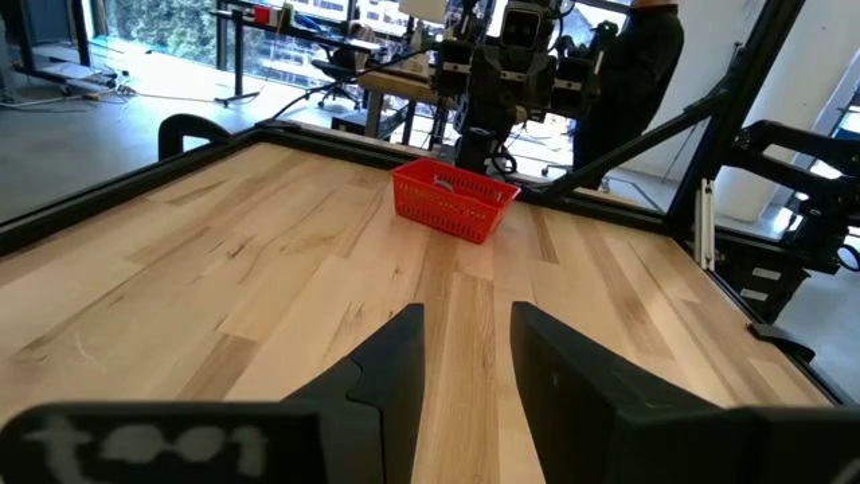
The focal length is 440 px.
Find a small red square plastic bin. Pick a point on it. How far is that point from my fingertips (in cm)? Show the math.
Where the fingertips would meet: at (473, 323), depth ≈ 11.0 cm
Small red square plastic bin: at (449, 199), depth ≈ 53.4 cm
Forward = object depth − fingertip depth = 53.4 − 11.0 = 42.4 cm
Right of the fingertips ≈ 1.0 cm
Down from the fingertips ≈ -7.7 cm
Distance = √(forward² + right² + down²) = √(42.4² + 1.0² + (-7.7)²) = 43.1 cm
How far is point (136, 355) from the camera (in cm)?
28.4
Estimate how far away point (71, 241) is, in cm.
37.7
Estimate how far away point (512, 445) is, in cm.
28.2
